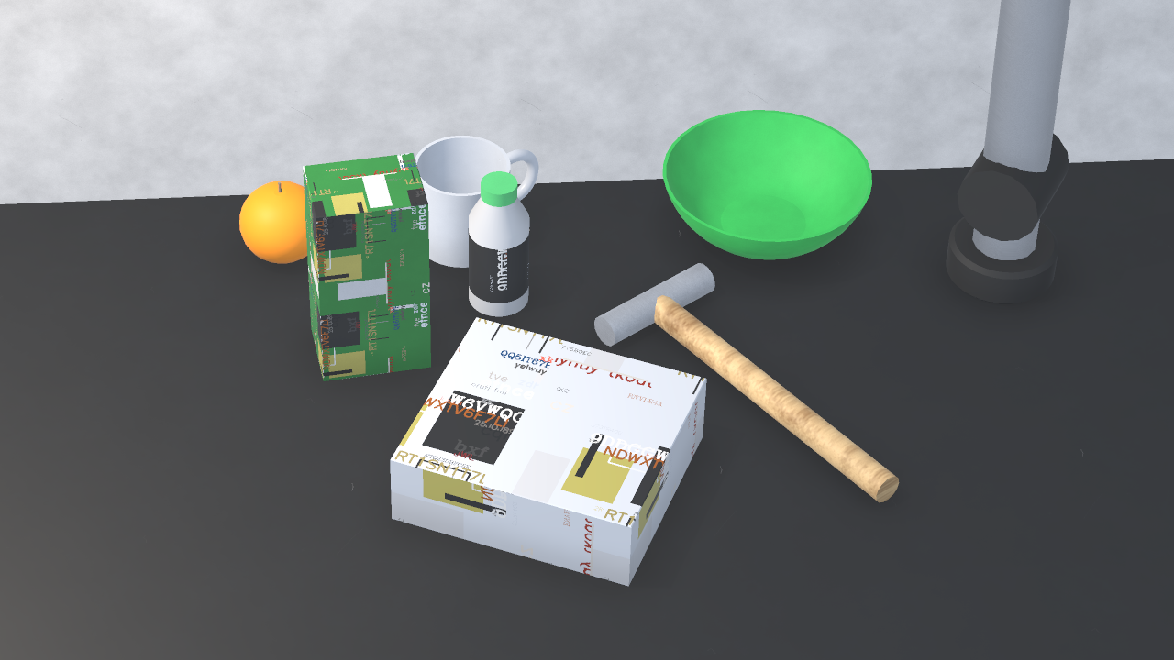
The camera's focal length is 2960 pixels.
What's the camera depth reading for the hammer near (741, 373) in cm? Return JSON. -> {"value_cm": 239}
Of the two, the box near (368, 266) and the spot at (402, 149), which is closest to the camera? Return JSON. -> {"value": "box near (368, 266)"}
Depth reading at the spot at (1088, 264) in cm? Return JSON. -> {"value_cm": 254}
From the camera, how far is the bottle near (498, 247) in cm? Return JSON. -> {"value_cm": 242}
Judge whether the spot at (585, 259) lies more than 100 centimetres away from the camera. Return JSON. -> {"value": true}
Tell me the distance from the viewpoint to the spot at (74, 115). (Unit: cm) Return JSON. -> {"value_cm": 293}
